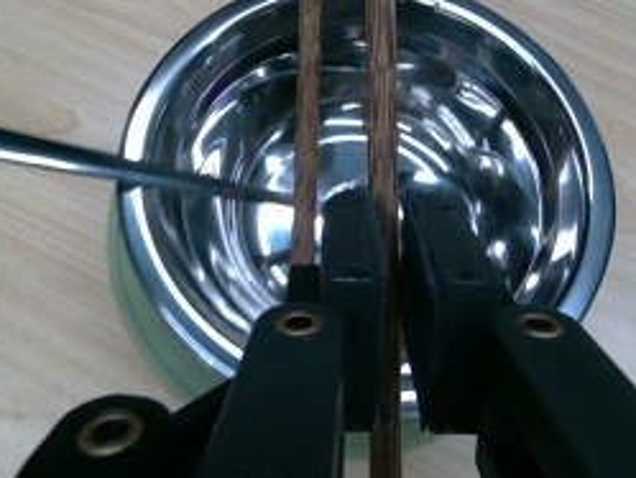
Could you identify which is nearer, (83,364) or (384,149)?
(384,149)

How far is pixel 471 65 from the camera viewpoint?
17.9 centimetres

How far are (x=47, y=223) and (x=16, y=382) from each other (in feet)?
0.178

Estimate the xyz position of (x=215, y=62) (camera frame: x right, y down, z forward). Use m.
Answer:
(-0.031, -0.055, 0.171)

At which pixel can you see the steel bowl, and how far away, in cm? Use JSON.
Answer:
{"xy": [568, 157], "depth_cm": 16.0}

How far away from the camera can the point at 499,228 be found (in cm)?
17.6

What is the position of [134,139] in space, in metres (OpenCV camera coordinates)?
(-0.050, -0.027, 0.154)

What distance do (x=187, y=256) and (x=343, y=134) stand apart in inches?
3.14

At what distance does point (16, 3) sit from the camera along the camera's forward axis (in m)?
0.233

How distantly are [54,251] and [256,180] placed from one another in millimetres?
77

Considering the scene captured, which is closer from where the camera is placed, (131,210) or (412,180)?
(131,210)

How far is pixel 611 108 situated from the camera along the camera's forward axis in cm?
22.4

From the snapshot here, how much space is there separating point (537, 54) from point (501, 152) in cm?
3.2

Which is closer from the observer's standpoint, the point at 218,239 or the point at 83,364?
the point at 218,239

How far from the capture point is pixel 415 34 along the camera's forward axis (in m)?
0.182

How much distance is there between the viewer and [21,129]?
0.213 metres

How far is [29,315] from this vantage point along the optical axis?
0.189 m

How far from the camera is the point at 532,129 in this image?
17.1cm
